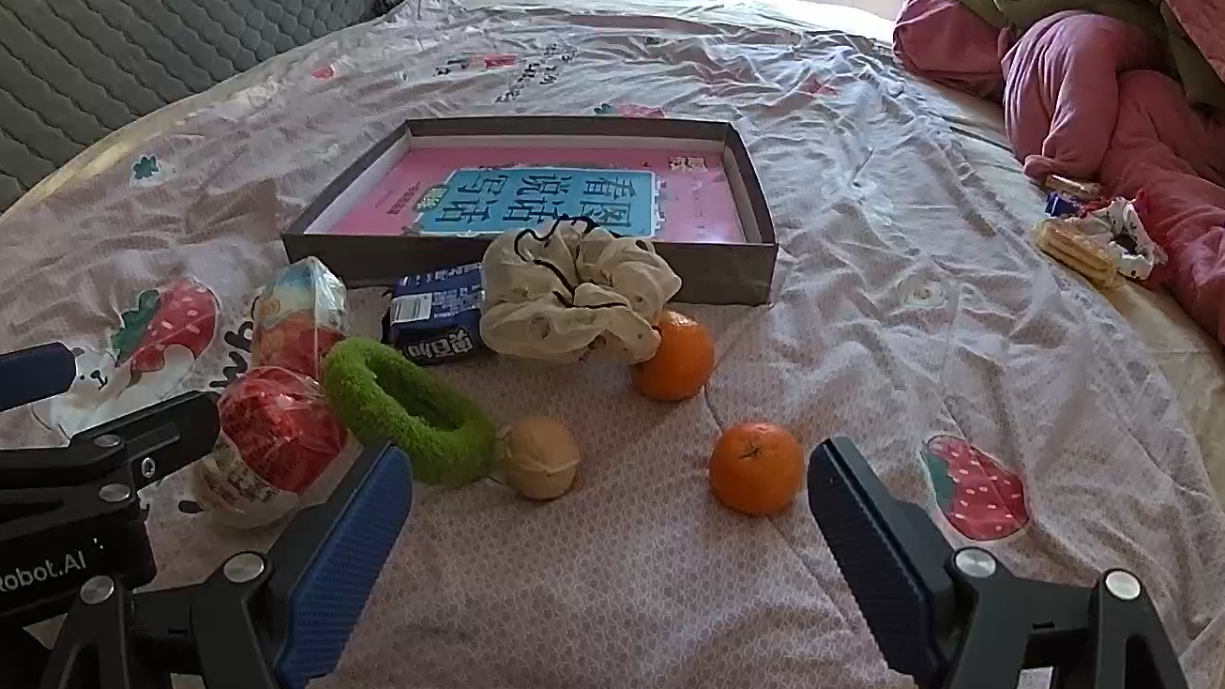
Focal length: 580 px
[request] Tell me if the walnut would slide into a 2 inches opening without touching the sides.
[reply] yes
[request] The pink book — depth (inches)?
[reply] 16.6 inches
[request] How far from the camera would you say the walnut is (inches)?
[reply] 8.2 inches
